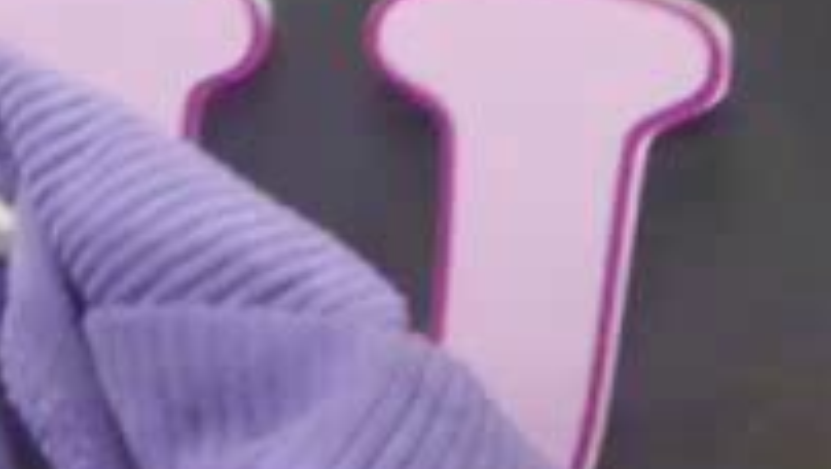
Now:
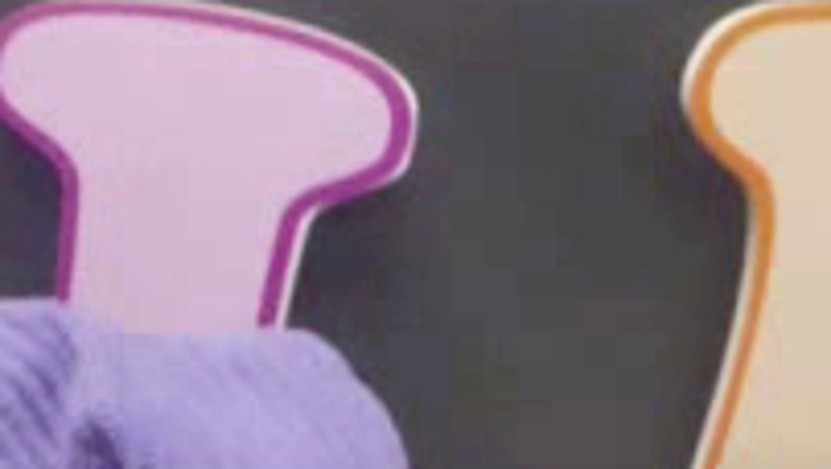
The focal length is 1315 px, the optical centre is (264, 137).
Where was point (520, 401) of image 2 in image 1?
out of view
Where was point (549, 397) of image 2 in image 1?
out of view
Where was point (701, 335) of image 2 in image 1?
out of view
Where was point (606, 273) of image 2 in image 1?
out of view
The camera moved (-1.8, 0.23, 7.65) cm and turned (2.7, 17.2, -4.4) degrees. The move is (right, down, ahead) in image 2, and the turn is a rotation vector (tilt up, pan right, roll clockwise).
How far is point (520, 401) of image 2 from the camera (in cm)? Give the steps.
In image 1: out of view, so can't triangulate
Depth ≈ 38.2 cm
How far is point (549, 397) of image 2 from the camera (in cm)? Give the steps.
In image 1: out of view, so can't triangulate
Depth ≈ 38.2 cm
